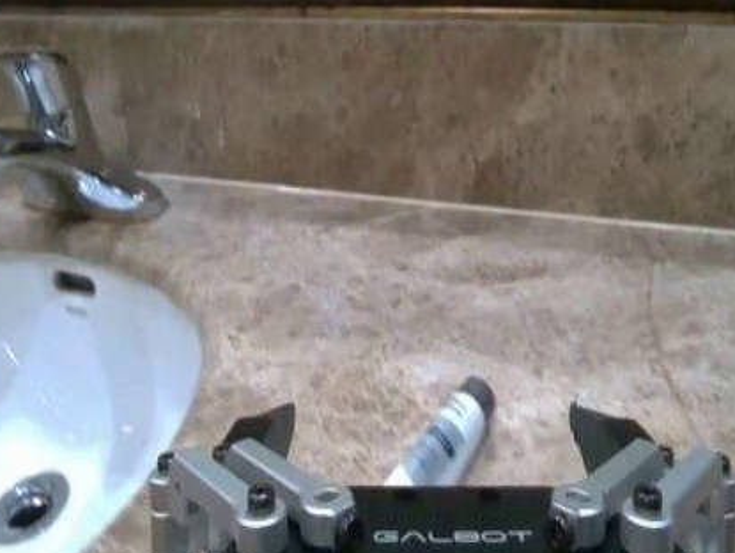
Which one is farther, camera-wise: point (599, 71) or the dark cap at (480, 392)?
point (599, 71)
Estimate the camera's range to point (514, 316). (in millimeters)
388
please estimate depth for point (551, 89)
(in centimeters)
45.0
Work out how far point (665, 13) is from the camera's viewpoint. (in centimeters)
40.6
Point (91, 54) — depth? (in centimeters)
58.4
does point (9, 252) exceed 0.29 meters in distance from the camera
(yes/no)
Yes.
